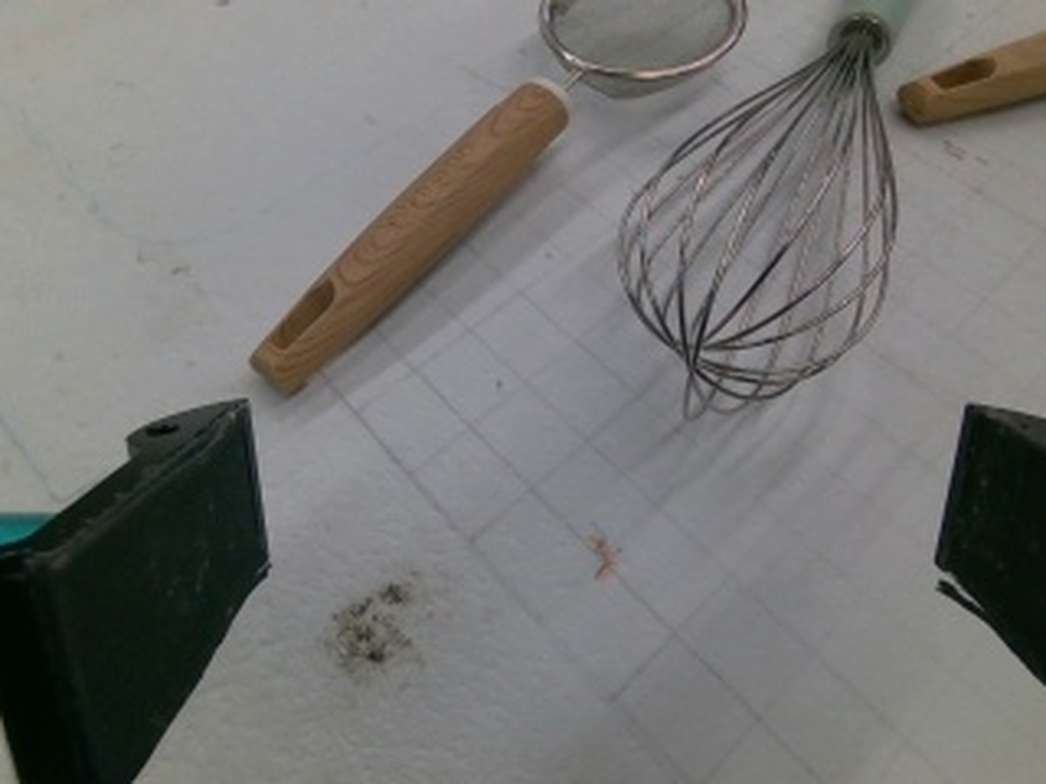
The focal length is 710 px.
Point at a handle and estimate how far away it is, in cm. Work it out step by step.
Position in the image: (485, 164)
Endpoints: (386, 207), (436, 259)
Size in the image = √((436 - 386)² + (259 - 207)²) = 72 px
Physical size ≈ 2.0 cm
Depth = focal length · physical size / size in the image = 710 · 2.0 / 72 = 19.7 cm
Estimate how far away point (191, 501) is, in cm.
7.6
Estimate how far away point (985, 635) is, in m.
0.158
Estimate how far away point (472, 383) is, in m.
0.192
